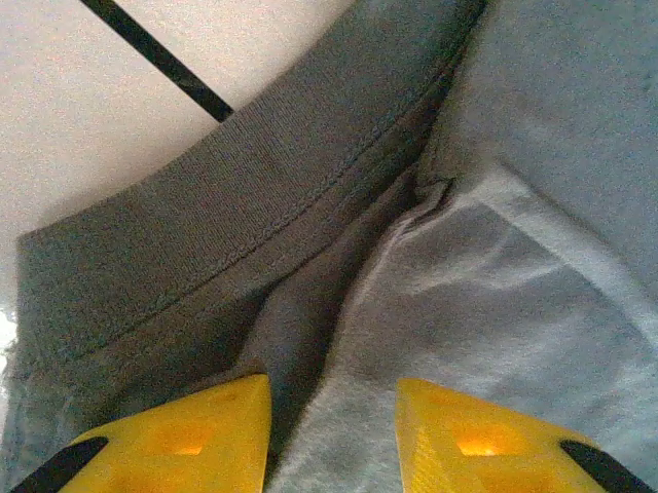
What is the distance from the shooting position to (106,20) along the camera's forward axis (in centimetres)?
7.3

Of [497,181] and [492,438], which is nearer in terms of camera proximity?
[492,438]

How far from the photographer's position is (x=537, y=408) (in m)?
0.126

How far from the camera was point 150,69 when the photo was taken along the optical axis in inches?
3.05

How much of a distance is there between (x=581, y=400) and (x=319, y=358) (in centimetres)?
9.5

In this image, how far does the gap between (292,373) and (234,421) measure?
1.02 inches

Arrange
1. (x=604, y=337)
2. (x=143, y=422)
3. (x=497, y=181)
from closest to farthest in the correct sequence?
1. (x=143, y=422)
2. (x=497, y=181)
3. (x=604, y=337)

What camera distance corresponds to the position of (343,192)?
92mm

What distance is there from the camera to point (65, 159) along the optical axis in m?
0.077

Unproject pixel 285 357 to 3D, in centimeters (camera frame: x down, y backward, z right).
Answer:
(2.5, -9.3, -1.0)

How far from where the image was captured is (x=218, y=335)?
9.0 cm

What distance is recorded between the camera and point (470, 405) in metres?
0.076

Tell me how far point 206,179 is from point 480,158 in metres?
0.063

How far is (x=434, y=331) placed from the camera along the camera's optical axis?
0.106 meters

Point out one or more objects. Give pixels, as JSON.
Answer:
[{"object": "ribbed band", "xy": [205, 237]}]

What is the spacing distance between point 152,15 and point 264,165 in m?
0.034

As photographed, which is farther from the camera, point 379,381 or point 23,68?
point 379,381

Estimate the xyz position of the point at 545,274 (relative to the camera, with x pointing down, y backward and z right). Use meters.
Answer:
(0.007, -0.114, 0.062)
